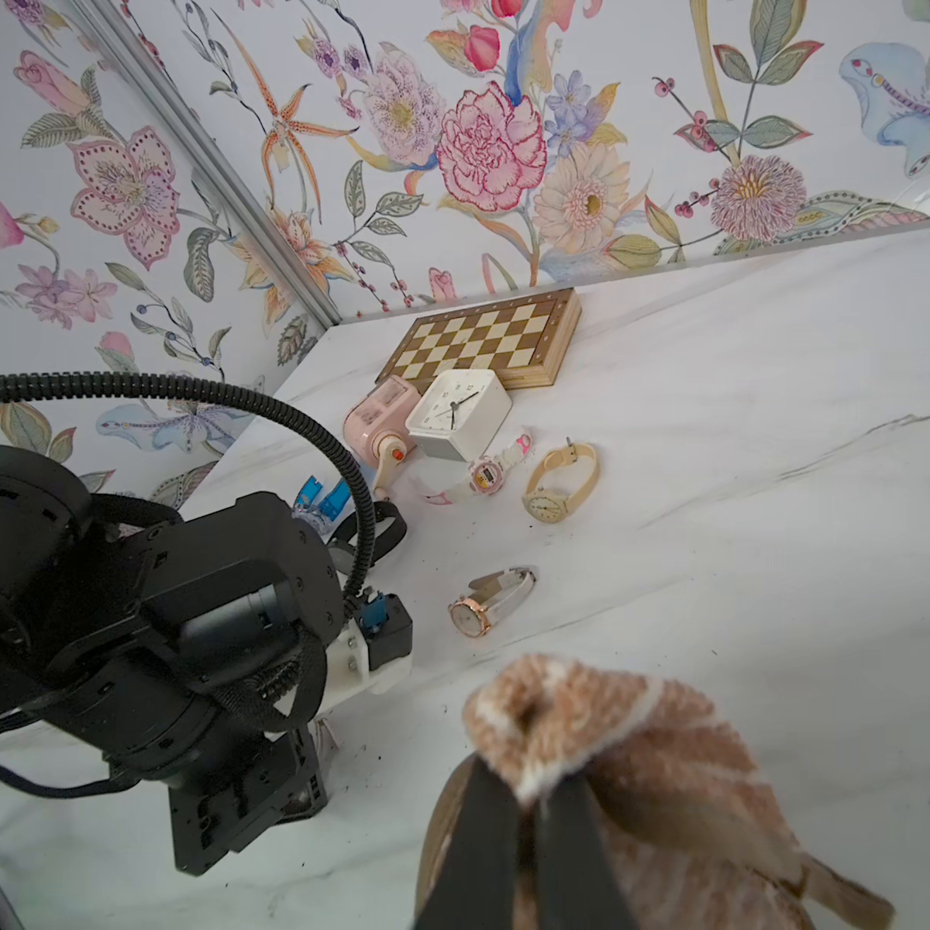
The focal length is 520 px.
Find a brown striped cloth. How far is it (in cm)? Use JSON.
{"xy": [640, 748], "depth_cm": 8.2}
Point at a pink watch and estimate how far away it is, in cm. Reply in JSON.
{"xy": [485, 476], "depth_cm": 46.9}
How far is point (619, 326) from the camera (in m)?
0.552
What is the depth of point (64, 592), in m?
0.191
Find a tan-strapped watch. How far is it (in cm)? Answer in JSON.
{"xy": [559, 483], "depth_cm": 44.7}
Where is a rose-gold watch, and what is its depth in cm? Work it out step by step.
Pixel: (485, 603)
Endpoints: (458, 630), (522, 566)
Apparent size = sqrt((522 - 458)^2 + (630 - 566)^2) = 91 px
Physical size: about 6.5 cm
Distance = focal length * physical size / apparent size = 520 * 6.5 / 91 = 37.1 cm
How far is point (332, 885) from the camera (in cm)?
31.7
